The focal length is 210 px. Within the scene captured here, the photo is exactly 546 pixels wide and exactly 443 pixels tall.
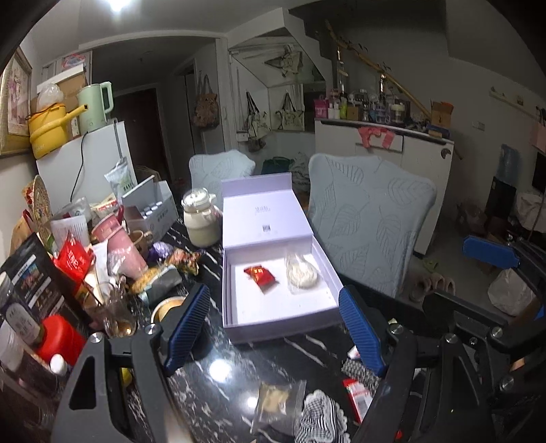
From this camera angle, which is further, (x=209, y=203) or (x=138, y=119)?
(x=138, y=119)

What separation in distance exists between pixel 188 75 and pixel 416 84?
2.853 m

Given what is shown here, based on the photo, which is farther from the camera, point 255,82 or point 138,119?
point 138,119

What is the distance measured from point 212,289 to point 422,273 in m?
1.562

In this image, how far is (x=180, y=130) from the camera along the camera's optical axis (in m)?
2.869

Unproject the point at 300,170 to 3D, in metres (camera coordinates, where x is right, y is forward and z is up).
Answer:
(0.301, 2.152, 0.639)

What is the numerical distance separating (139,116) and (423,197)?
13.063ft

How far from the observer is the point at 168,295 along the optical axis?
0.435 metres

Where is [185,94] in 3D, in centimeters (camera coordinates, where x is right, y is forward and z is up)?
(-129.2, 243.2, 202.8)

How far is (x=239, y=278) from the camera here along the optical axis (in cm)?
47.3

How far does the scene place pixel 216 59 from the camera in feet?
4.745

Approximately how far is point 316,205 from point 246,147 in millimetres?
1626

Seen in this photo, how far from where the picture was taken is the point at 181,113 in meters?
2.681

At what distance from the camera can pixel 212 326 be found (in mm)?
367

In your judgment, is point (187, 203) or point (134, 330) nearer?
point (134, 330)

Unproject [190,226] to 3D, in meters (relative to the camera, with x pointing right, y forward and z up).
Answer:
(-0.220, 0.539, 0.012)

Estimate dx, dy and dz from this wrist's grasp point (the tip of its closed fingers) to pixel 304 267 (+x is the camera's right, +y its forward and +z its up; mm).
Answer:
(71, 321, -47)

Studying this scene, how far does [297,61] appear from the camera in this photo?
200.4 cm

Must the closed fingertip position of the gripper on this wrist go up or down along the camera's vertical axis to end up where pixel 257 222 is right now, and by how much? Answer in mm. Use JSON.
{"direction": "up", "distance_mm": 55}

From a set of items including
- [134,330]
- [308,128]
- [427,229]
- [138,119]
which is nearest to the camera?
[134,330]

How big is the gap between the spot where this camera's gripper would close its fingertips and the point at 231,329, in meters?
0.227

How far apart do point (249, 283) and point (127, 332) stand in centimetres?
30.3

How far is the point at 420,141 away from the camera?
1.096m

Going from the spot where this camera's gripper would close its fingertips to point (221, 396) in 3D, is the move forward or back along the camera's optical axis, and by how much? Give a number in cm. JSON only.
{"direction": "forward", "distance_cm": 11.6}

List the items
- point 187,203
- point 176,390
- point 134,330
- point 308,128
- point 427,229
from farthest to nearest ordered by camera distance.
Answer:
point 308,128
point 427,229
point 187,203
point 134,330
point 176,390

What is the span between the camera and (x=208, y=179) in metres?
0.850

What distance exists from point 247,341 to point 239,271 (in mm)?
188
